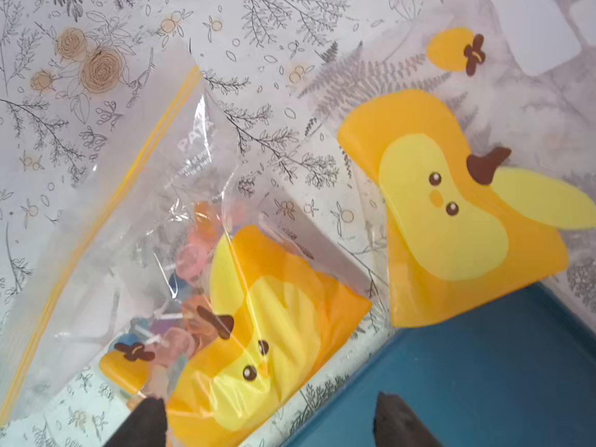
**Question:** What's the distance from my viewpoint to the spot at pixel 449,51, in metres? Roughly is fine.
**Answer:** ~0.22 metres.

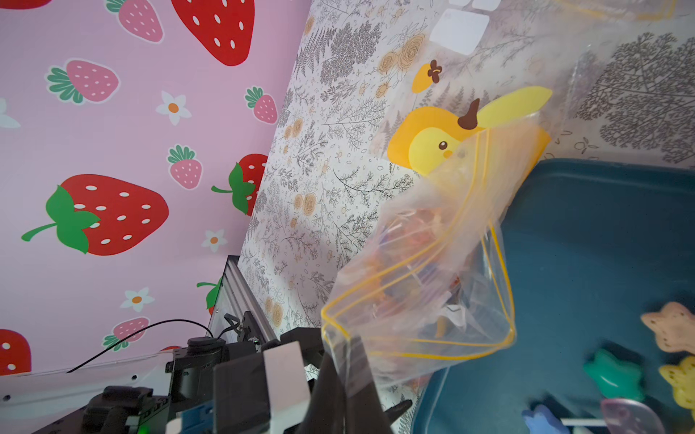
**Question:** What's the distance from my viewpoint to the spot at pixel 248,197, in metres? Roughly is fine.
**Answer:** ~0.69 metres.

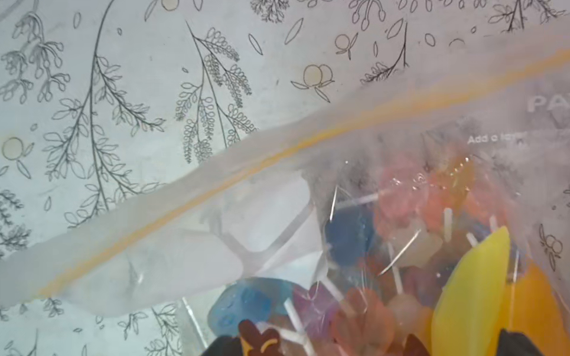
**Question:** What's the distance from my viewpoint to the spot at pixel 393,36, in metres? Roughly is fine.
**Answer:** ~0.18 metres.

